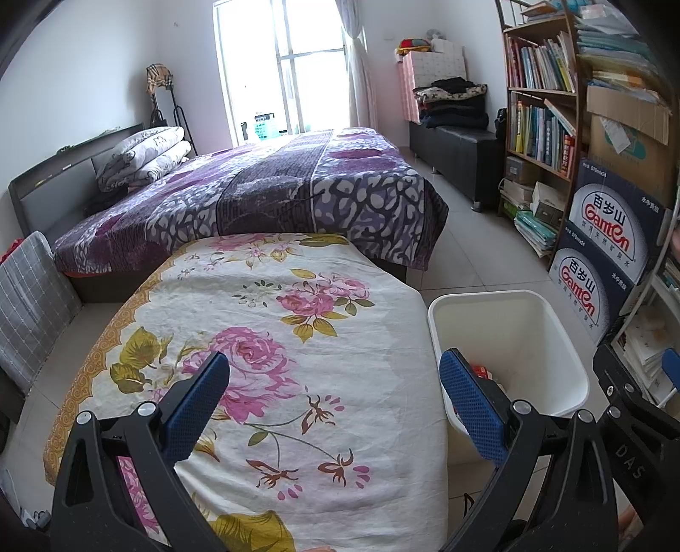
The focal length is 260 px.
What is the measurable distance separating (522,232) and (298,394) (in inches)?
41.29

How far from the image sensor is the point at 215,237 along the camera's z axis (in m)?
0.638

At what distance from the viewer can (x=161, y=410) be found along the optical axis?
0.063m

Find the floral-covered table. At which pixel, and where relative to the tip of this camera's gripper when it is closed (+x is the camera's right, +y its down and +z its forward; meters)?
(272,340), offset (-0.086, 0.047, 0.220)

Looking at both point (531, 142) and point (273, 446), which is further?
point (531, 142)

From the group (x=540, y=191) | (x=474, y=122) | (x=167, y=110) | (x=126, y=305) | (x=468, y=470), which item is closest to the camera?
(x=468, y=470)

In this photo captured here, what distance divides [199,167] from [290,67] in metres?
1.601

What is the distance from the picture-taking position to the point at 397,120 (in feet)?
6.946

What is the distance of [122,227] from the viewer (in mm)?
684

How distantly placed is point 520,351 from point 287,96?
2.734 metres

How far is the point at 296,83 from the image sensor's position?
6.594 feet

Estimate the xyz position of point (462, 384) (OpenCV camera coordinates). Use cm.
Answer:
(5.0, 4.1, 8.9)

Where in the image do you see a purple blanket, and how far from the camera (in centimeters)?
[272, 187], 62.4 centimeters

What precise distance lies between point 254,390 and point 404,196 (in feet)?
1.676

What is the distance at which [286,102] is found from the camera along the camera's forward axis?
7.007 feet

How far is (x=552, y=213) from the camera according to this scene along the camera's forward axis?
0.694 meters

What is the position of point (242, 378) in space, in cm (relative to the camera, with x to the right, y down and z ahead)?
(-11.9, 12.4, 30.3)

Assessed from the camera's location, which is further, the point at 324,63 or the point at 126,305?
the point at 324,63

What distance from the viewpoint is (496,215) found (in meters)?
1.147
